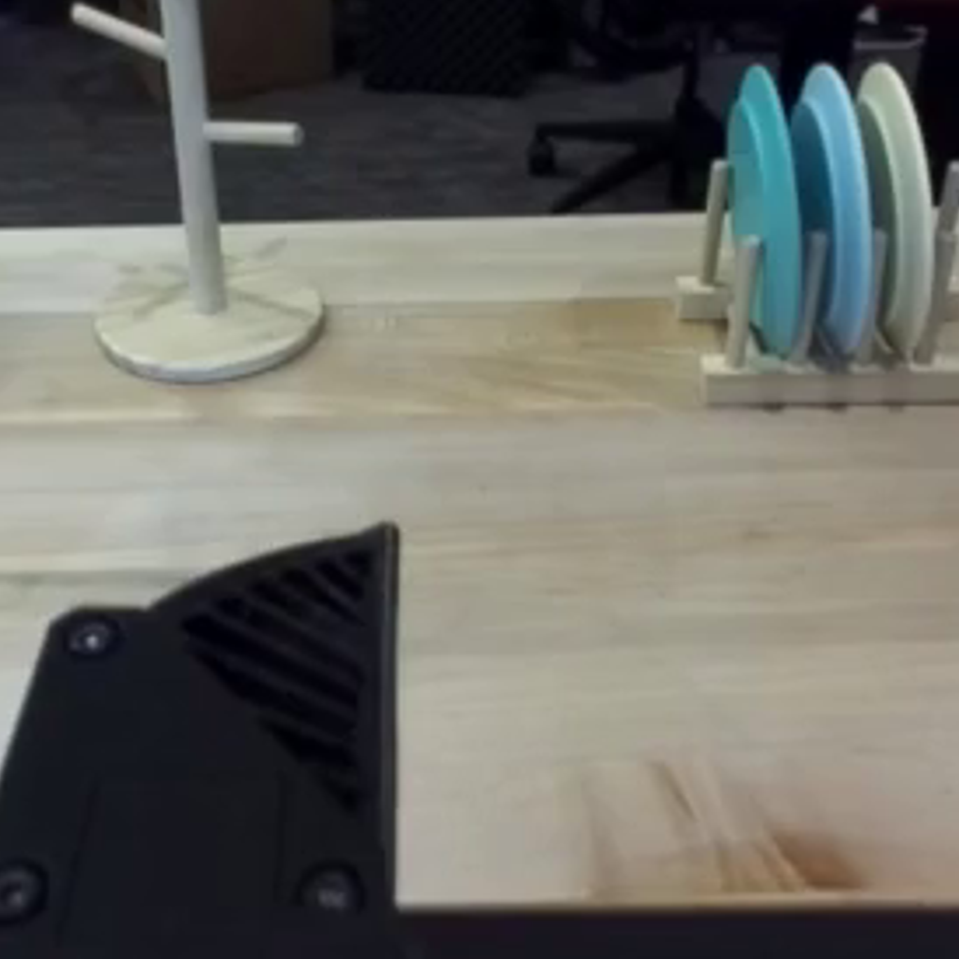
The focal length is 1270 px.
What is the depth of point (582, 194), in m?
2.55
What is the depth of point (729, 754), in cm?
37.6
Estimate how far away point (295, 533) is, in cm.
46.1
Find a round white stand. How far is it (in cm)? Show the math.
Pixel: (183, 344)
Edge pixels: (100, 339), (323, 312)
Span in pixels = sqrt((323 - 100)**2 + (339 - 312)**2) = 225 px
Real span ~ 9.8 cm
Distance = focal length * real span / span in pixels = 1270 * 9.8 / 225 = 55.3 cm
